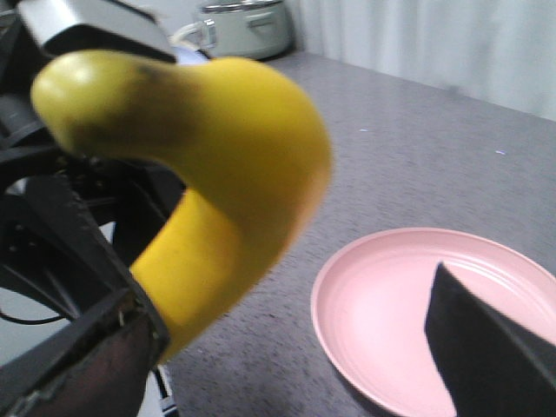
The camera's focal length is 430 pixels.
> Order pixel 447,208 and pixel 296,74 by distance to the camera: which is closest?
Pixel 447,208
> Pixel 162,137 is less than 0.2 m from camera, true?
Yes
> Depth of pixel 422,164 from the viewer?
0.58 m
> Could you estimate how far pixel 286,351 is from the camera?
0.35 m
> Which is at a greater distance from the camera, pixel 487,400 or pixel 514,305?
Pixel 514,305
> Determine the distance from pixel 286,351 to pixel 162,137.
0.30 m
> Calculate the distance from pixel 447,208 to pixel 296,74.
0.62 m
